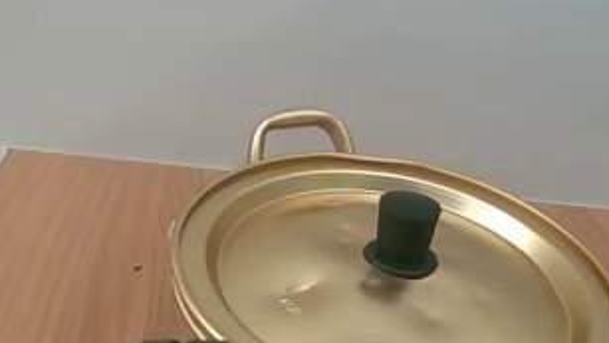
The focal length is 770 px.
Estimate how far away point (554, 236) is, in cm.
32.5
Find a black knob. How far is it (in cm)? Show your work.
Location: (403, 232)
Endpoints: (399, 278), (405, 191)
Span in the image = sqrt((405 - 399)**2 + (278 - 191)**2) = 87 px
True span ~ 3.2 cm
Distance from the camera = focal length * true span / span in the image = 770 * 3.2 / 87 = 28.3 cm
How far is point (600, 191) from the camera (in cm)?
50.5
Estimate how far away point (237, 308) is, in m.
0.267
